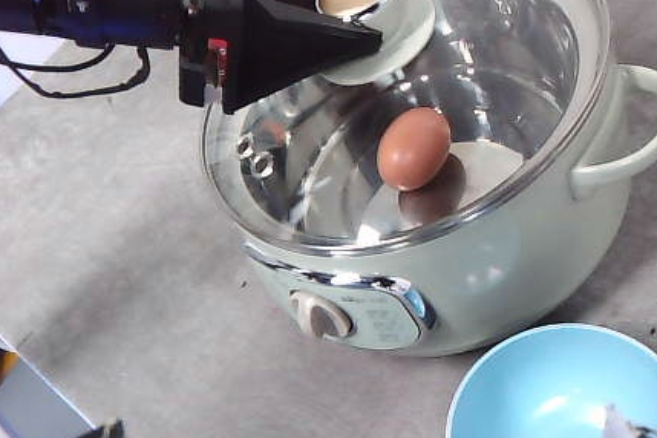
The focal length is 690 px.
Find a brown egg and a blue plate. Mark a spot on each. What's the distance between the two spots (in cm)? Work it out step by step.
Brown egg: at (414, 147), depth: about 42.6 cm
Blue plate: at (526, 418), depth: about 39.3 cm
Difference in the image plane: about 17.3 cm
Depth difference = 42.6 - 39.3 = 3.3 cm
Total distance = sqrt(difference in the image plane^2 + depth difference^2) = sqrt(17.3^2 + 3.3^2) = 17.6 cm
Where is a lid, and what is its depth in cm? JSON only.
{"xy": [512, 62], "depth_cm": 42.8}
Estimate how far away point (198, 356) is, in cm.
51.8
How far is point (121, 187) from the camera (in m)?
0.65
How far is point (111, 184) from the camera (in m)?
0.66
